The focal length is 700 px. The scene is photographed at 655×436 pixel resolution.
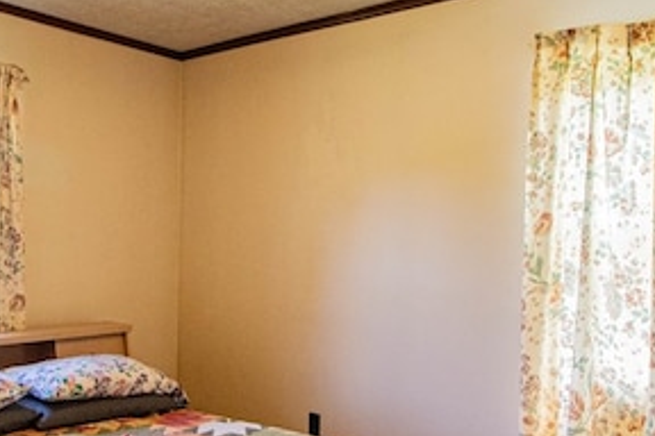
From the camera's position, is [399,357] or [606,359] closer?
[606,359]

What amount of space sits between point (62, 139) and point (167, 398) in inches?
60.2

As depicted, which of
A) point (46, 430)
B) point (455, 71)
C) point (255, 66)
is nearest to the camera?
point (46, 430)

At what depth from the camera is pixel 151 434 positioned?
2674 mm

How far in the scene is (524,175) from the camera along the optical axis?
298 centimetres

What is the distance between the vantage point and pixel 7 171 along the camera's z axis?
3331 mm

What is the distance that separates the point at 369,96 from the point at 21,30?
1.77m

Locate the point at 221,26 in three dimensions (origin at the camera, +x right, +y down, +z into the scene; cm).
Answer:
(-57, -101, 382)

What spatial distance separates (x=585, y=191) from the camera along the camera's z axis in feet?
8.99

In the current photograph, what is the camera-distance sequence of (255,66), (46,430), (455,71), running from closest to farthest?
(46,430)
(455,71)
(255,66)

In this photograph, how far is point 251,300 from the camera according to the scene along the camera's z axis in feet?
12.9

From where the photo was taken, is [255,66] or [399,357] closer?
[399,357]

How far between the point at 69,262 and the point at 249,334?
106cm

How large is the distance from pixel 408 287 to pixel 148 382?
127cm

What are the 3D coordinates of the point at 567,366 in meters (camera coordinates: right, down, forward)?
(0.93, 0.59, 2.72)

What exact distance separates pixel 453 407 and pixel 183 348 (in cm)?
185

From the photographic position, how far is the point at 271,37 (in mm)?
3916

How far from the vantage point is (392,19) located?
3447mm

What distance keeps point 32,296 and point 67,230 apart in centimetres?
40

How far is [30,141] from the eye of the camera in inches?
140

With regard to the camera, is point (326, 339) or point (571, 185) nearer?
point (571, 185)

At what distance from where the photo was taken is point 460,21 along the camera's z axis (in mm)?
3229

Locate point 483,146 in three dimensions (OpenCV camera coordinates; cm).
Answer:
(67, -30, 311)
